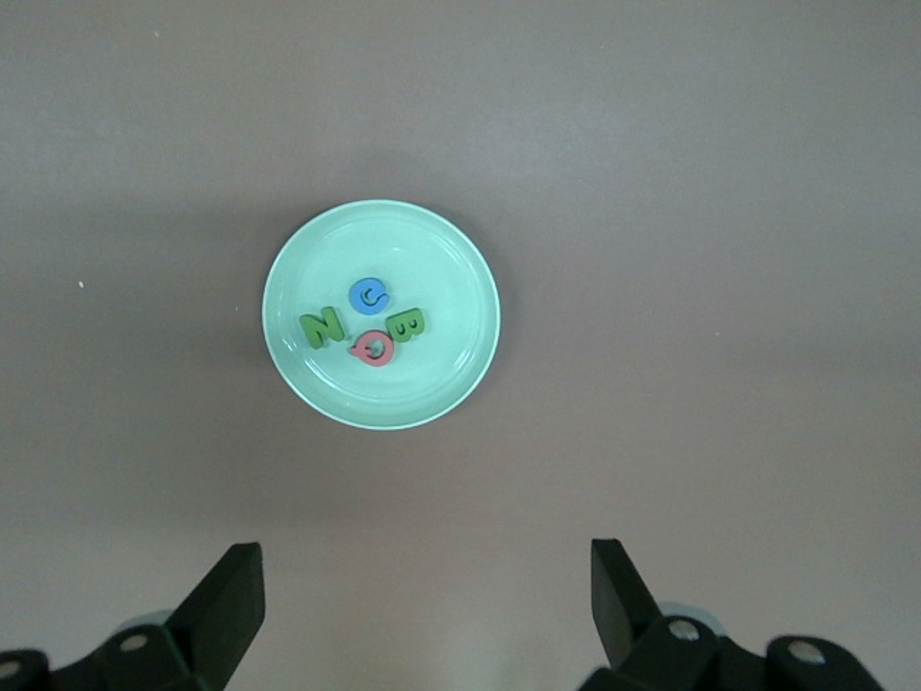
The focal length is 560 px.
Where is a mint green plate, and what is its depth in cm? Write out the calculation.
Pixel: (397, 244)
Endpoints: (275, 261), (487, 368)
Apparent size = sqrt((487 - 275)^2 + (368 - 261)^2) = 237 px
Physical size: about 19.7 cm
Distance from the camera = focal length * physical size / apparent size = 560 * 19.7 / 237 = 46.5 cm
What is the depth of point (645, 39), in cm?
43.8
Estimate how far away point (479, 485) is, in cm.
54.2
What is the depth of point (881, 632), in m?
0.619
